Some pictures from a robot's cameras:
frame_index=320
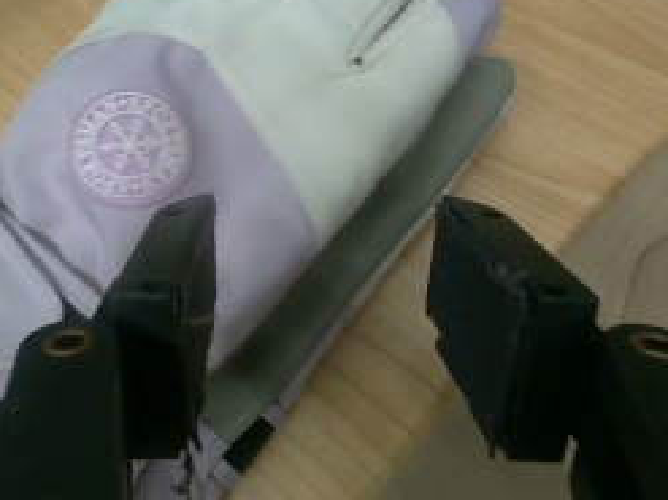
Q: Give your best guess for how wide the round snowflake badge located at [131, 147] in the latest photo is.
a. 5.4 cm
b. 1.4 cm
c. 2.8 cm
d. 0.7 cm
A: c
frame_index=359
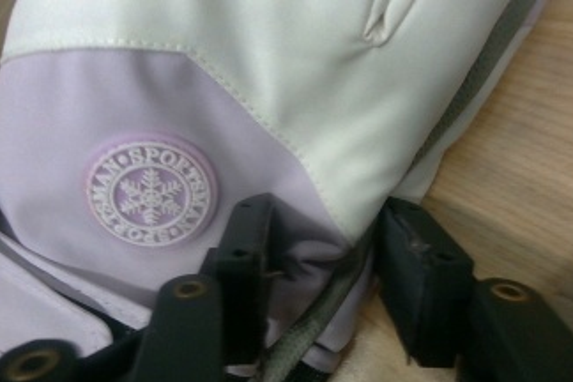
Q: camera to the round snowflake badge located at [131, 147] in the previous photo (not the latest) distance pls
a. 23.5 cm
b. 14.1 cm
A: b
